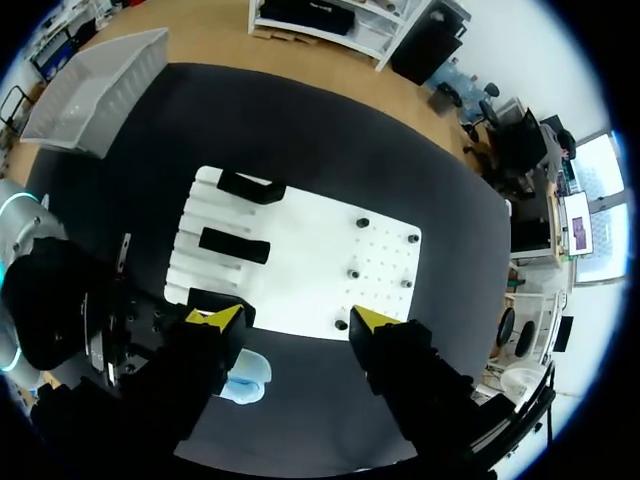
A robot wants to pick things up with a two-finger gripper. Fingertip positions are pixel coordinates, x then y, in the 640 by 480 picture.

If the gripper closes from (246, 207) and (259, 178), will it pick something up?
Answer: Yes

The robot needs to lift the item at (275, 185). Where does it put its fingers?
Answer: [[244, 210], [257, 174]]

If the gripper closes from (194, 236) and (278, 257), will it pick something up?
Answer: Yes

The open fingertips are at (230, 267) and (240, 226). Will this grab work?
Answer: Yes

